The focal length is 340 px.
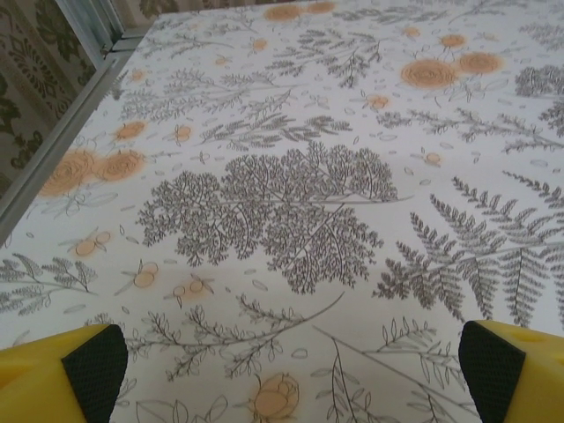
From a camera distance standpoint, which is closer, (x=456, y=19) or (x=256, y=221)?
(x=256, y=221)

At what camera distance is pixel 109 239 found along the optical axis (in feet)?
0.671

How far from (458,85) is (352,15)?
148 millimetres

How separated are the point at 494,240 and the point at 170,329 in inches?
6.60

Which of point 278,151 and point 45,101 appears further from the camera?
point 45,101

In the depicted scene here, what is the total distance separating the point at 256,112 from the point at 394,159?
0.364 ft

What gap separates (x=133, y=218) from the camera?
21.2 cm

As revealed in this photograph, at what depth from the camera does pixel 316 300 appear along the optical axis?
16.6cm

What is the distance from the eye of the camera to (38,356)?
2.83 inches

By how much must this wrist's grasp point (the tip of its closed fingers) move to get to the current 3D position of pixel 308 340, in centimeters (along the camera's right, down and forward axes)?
(0.9, 2.4, 6.1)

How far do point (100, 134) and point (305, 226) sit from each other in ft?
0.620

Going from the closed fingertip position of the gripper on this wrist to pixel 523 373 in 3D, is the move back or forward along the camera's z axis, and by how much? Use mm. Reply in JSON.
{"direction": "back", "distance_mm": 24}

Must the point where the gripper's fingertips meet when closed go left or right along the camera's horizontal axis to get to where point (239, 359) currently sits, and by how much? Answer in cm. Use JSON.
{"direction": "left", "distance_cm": 2.2}

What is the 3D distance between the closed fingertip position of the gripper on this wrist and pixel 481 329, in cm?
4.8

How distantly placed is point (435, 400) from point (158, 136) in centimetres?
24.0

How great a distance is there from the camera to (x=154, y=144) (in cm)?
25.4

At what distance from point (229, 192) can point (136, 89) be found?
16.5 cm

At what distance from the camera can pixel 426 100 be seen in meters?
0.246

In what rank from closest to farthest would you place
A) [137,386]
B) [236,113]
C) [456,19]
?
[137,386] < [236,113] < [456,19]

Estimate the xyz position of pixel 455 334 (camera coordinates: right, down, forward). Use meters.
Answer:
(0.074, 0.053, 0.148)

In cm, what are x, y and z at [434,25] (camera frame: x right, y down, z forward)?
(13.6, -16.8, 30.8)

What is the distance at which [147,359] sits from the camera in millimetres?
158

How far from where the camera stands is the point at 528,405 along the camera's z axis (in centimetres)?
6.9

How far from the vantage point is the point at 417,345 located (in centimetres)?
14.7

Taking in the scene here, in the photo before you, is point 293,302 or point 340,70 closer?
point 293,302

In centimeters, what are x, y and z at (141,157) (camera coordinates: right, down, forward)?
(-10.4, -4.0, 24.7)

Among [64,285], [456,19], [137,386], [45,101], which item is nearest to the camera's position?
[137,386]
